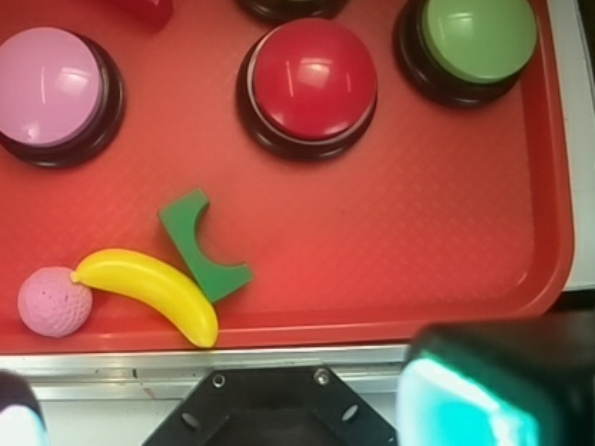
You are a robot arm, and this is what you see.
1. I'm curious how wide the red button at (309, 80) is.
7.7 centimetres
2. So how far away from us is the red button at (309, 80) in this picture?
27.4 centimetres
